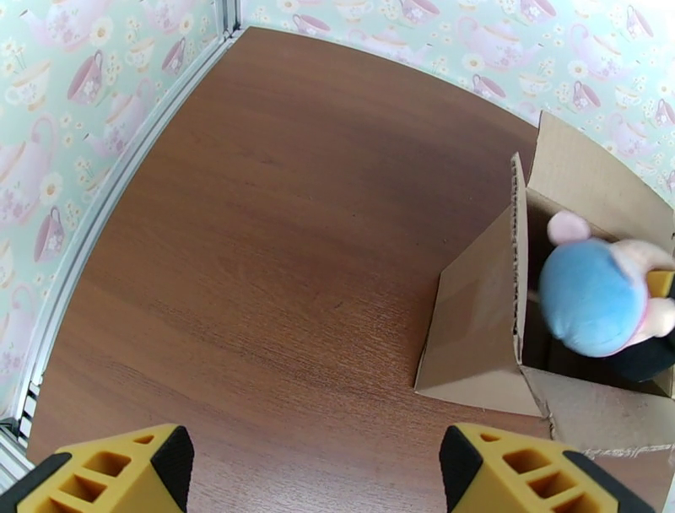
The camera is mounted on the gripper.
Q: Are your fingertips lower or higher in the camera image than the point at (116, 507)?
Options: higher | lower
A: higher
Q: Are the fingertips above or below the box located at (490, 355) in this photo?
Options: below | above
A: below
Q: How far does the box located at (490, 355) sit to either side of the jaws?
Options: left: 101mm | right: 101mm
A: right: 101mm
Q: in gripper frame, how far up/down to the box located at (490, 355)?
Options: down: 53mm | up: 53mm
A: down: 53mm
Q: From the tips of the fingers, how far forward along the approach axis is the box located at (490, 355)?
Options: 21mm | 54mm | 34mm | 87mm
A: 87mm
